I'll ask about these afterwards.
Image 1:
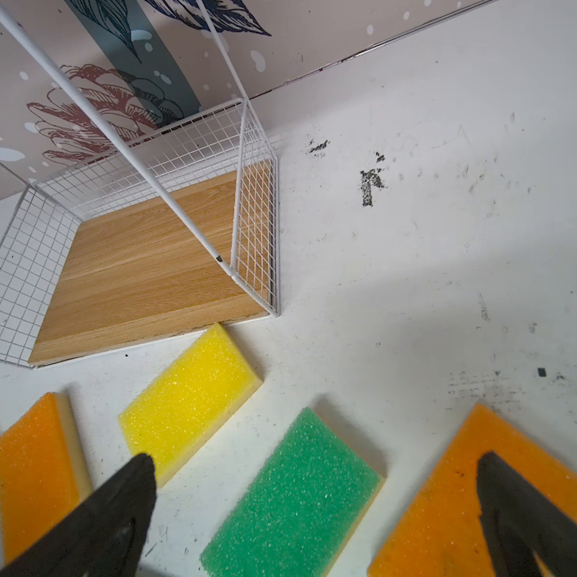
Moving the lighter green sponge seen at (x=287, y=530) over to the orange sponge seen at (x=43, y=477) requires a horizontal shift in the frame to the left.
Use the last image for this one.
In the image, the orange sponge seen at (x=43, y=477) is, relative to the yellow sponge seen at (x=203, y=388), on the left.
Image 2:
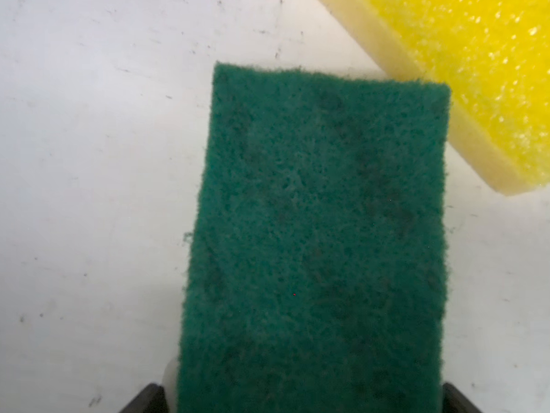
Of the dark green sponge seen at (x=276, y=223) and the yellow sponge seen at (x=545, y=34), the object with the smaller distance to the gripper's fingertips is the dark green sponge.
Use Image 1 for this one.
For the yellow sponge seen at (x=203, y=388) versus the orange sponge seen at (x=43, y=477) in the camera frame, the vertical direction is up.
